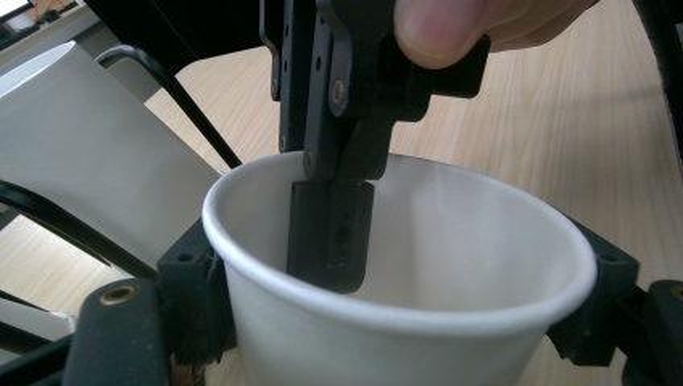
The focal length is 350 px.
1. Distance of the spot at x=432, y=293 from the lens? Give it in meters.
approximately 0.101 m
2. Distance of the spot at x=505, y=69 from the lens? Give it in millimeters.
approximately 266 mm
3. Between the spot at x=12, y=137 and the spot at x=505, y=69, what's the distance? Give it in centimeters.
approximately 29.0 cm
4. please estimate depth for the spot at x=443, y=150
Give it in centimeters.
approximately 23.1 cm
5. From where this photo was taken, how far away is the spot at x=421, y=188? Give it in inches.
approximately 3.9 in
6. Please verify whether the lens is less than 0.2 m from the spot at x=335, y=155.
yes
